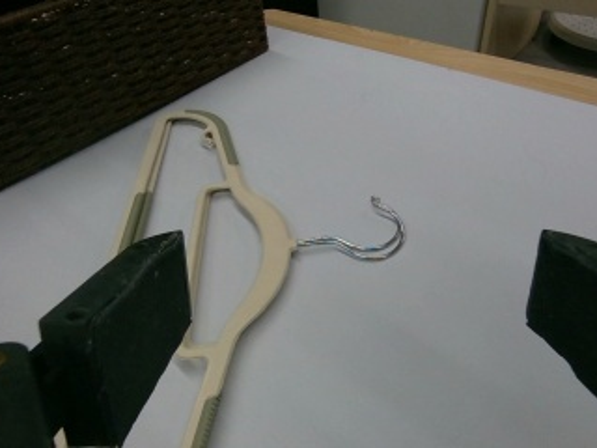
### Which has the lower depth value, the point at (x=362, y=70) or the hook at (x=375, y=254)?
the hook at (x=375, y=254)

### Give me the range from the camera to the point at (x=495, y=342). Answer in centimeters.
around 22.0 cm

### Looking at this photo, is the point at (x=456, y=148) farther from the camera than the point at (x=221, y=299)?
yes

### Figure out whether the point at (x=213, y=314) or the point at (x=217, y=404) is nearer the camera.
the point at (x=217, y=404)

